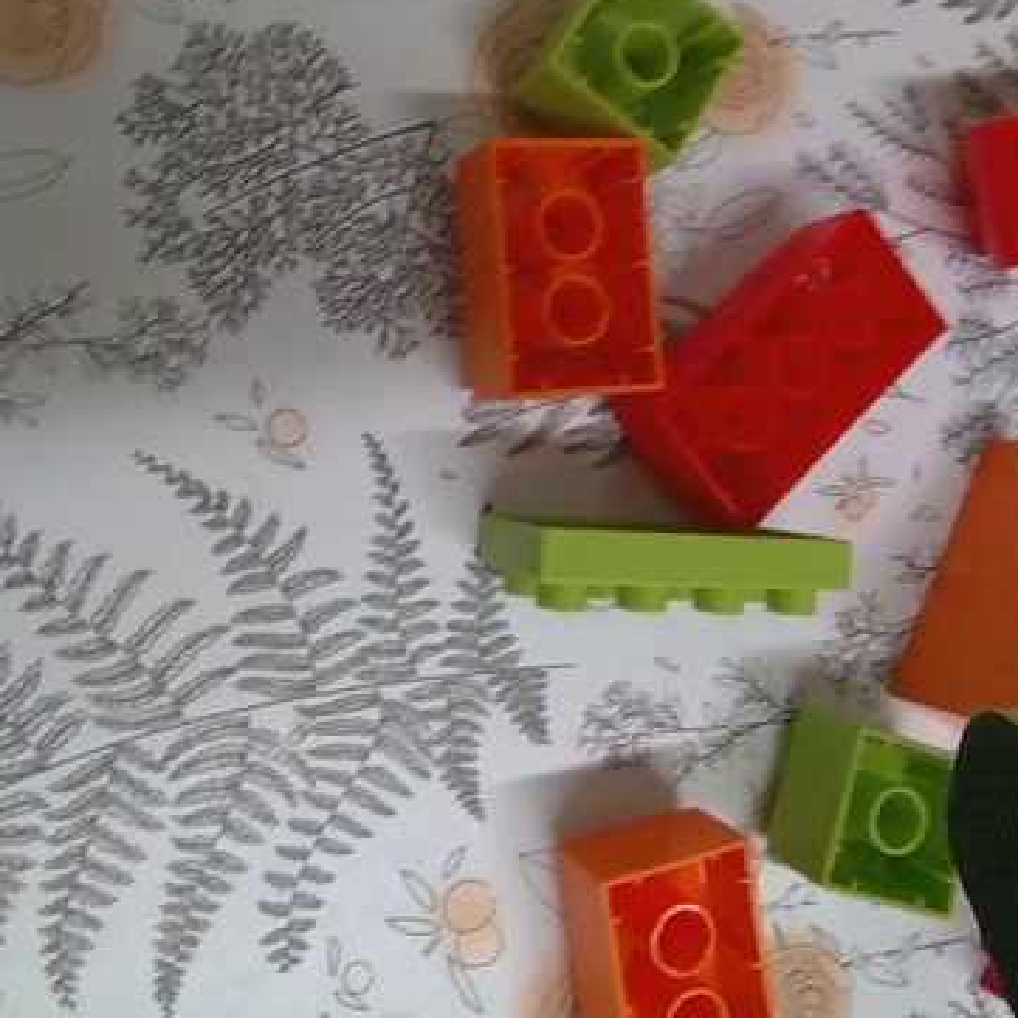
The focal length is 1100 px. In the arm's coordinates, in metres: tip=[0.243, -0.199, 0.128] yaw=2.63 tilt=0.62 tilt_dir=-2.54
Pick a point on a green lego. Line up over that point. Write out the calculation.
Green lego: pixel (638, 60)
Going straight down, the gripper lands at: (223, 607)
Offset right in the picture ≈ 0.080 m
Offset up in the picture ≈ 0.105 m
Picture right, in the arm's axes = (cos(yaw), sin(yaw)) = (cos(2.63), sin(2.63)) = (-0.872, 0.490)
Picture up, in the arm's axes = (-sin(yaw), cos(yaw)) = (-0.490, -0.872)
Move = offset right * picture right + offset up * picture up = 0.080 * (-0.872, 0.490) + 0.105 * (-0.490, -0.872) = (-0.121, -0.052) m
Goal = tip + move = (0.243, -0.199) + (-0.121, -0.052) = (0.122, -0.251) m
Length of the move = sqrt((-0.121)^2 + (-0.052)^2) = 0.132 m
Lined up already (within 0.02 m)? 0.132 >= 0.02, so no
